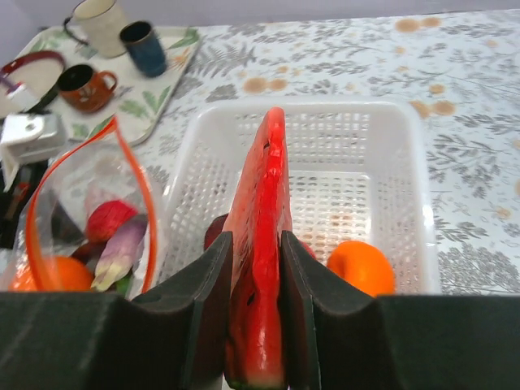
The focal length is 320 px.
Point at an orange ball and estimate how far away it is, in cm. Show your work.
Pixel: (356, 262)
Opposite edges: (337, 248), (395, 287)
Apparent size = sqrt((395 - 337)^2 + (287 - 248)^2) = 70 px
Real size ≈ 6.4 cm
Depth = focal length * real size / apparent size = 320 * 6.4 / 70 = 29.3 cm
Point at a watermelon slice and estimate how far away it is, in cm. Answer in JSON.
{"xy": [258, 215], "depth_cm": 13.0}
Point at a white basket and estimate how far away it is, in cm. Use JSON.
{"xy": [358, 174], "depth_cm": 42.8}
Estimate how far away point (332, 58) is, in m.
0.556
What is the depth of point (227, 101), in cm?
39.9
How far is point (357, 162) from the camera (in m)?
0.418
